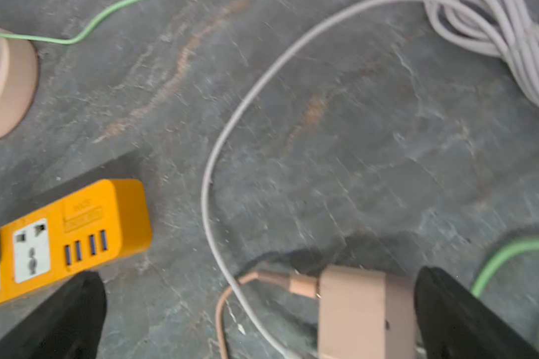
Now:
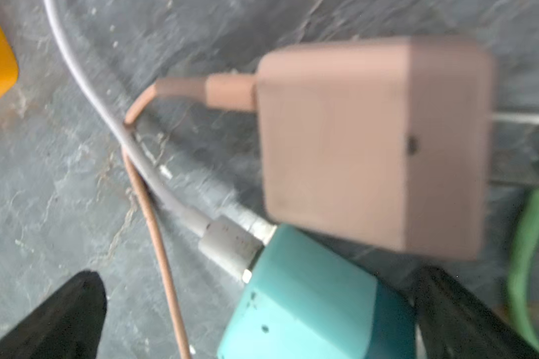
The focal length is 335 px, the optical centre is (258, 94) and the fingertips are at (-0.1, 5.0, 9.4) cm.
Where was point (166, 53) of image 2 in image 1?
[258, 253]
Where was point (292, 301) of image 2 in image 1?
out of view
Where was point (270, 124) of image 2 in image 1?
[325, 306]
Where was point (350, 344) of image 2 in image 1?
out of view
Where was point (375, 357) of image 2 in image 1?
out of view
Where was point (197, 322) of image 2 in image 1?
out of view
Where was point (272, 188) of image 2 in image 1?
[322, 341]
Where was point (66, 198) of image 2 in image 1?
[155, 341]
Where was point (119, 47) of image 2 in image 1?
[228, 243]
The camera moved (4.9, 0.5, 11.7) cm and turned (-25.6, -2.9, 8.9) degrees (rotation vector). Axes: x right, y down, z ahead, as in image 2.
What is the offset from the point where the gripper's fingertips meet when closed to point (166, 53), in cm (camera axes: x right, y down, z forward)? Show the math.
Match in image 1: (258, 253)
Lens distortion: small
Corrected for the turn = (258, 253) rotated by (25.6, 2.9, -8.9) degrees = (286, 91)
Parallax in x = 286 − 166 = 120 px
Pixels from centre = 286 − 258 = 28 px
Depth = (focal length × move right − pixels from centre × move ahead) / parallax = (335 × 4.9 − 28 × 11.7) / 120 = (1641.5 − 327.6) / 120 = 1313.9 / 120 = 10.9 cm
Right of the camera = (x − centre x) × depth / focal length = (166 − 258) × 10.9 / 335 = -3.0 cm
Down from the camera = (y − centre y) × depth / focal length = (53 − 94) × 10.9 / 335 = -1.3 cm
From the fingertips = (right, down, depth) − fingertips = (-3.0, -1.3, 10.9) − (-0.1, 5.0, 9.4) = (-2.9, -6.3, 1.5) cm
Between the fingers? no
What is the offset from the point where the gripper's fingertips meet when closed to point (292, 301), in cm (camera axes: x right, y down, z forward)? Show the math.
Match in image 1: out of view, so can't triangulate
Estimated depth ≈ 8.7 cm
Right of the camera ≈ 0.9 cm
Down from the camera ≈ 5.0 cm
From the fingertips = (right, down, depth) − fingertips = (0.9, 5.0, 8.7) − (-0.1, 5.0, 9.4) = (1.0, 0.0, -0.7) cm
Between the fingers? yes
